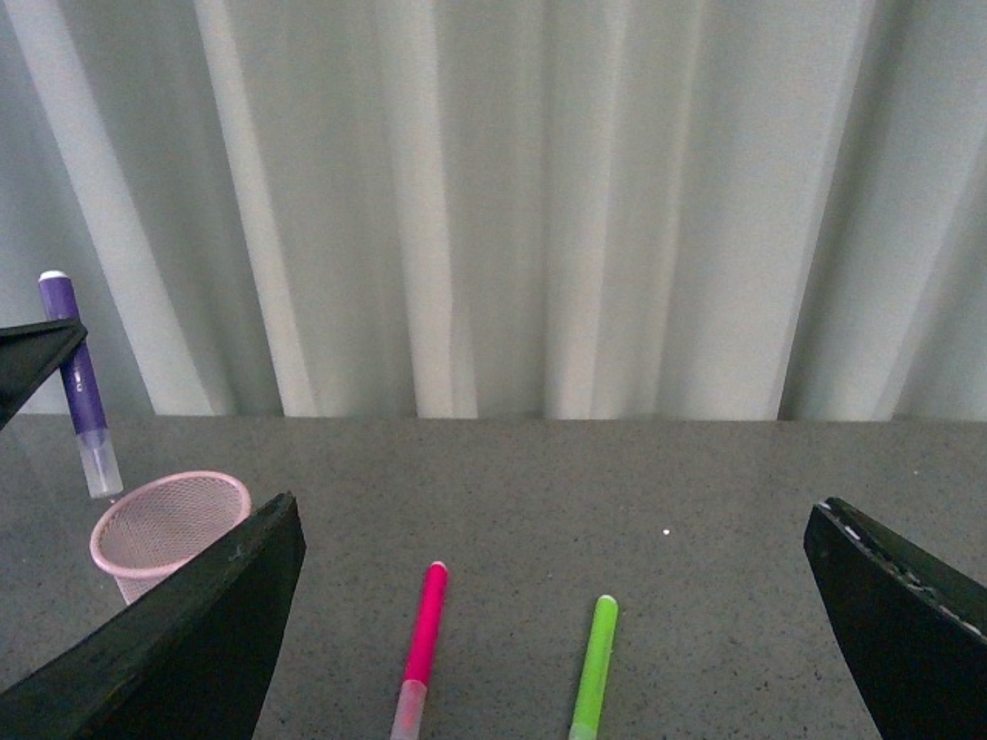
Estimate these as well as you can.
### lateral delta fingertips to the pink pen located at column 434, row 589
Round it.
Should be 5 cm left.

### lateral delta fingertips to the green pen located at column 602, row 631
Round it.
Should be 6 cm right.

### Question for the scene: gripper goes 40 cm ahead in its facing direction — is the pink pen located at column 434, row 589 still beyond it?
no

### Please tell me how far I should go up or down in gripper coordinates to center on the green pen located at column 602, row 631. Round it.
Shift 28 cm down.

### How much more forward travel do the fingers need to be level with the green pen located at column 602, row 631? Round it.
Around 19 cm to go.

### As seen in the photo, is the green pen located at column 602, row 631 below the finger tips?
Yes.

